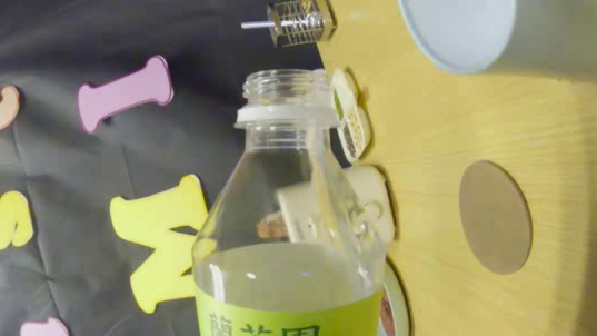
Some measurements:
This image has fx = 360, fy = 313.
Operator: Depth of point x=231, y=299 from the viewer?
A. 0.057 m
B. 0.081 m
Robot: B
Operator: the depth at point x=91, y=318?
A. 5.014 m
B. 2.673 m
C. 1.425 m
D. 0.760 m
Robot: D
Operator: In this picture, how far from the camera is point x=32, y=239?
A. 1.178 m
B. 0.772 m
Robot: B
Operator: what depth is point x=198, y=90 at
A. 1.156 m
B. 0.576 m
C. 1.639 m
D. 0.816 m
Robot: D
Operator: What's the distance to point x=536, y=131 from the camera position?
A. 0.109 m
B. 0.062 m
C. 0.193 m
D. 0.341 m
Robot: C
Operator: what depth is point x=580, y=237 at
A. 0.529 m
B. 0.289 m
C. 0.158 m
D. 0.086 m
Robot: C
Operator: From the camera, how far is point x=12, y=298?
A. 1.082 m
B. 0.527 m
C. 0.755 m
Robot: C
